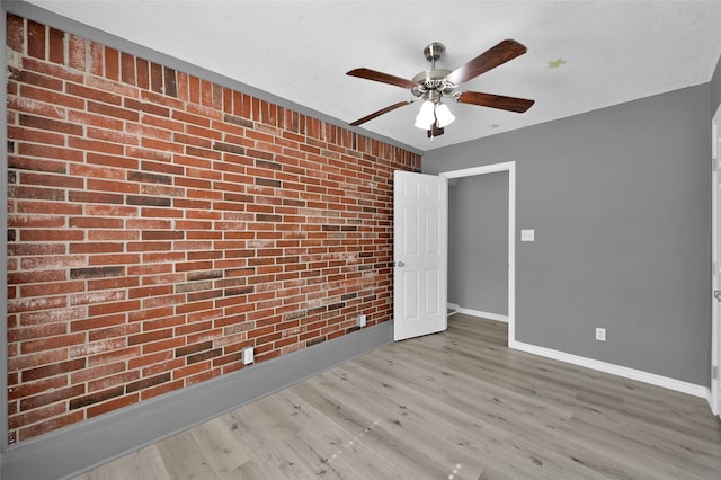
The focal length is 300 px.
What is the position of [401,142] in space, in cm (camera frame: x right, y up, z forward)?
(52, 123, 373)

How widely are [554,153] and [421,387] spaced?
2.64 metres

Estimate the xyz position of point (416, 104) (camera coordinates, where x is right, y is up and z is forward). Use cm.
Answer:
(50, 122, 265)

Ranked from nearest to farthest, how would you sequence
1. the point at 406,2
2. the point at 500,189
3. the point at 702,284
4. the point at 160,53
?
the point at 406,2 → the point at 160,53 → the point at 702,284 → the point at 500,189

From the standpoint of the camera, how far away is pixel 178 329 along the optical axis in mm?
1962

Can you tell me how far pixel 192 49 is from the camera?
186cm

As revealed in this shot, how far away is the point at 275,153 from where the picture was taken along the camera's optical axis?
2494 millimetres

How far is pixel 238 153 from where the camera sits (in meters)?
2.26

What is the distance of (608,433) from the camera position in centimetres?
189

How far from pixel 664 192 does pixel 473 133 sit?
1757 mm

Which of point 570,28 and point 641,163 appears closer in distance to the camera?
point 570,28

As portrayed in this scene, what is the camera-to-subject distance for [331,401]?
2273 mm

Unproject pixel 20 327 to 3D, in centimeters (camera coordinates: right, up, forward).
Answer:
(-168, -43, 146)

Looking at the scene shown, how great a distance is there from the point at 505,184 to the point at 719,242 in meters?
2.49

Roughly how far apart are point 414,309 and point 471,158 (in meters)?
1.98

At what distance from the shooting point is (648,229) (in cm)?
254

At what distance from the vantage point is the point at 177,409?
1921mm

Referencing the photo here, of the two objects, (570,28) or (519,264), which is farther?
(519,264)

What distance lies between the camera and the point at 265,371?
7.77 feet

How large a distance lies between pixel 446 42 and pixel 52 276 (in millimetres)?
2547

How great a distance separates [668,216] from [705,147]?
1.87 feet

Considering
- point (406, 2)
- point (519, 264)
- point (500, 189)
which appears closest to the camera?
point (406, 2)
